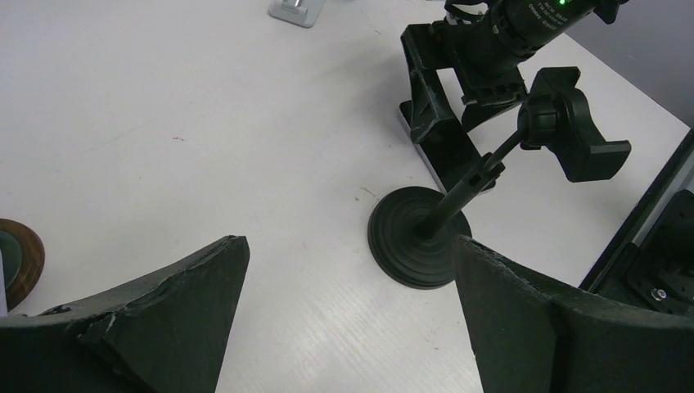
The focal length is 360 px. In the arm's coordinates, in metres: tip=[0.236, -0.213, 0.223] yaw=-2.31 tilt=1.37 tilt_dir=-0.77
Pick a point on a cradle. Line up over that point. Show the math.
Cradle: pixel (573, 135)
Spot straight below the gripper: (311, 322)
Gap right in the picture ≈ 0.113 m
Gap up in the picture ≈ 0.060 m
Picture right, in the arm's axes = (cos(yaw), sin(yaw)) = (cos(-2.31), sin(-2.31)) = (-0.674, -0.739)
Picture up, in the arm's axes = (-sin(yaw), cos(yaw)) = (0.739, -0.674)
Move = gap right × picture right + gap up × picture up = 0.113 × (-0.674, -0.739) + 0.060 × (0.739, -0.674) = (-0.032, -0.124) m
New position = tip + move = (0.236, -0.213) + (-0.032, -0.124) = (0.204, -0.337) m
Length of the move = √((-0.032)² + (-0.124)²) = 0.128 m
Lined up to begin with (within 0.02 m)? 0.128 ≥ 0.02, so no
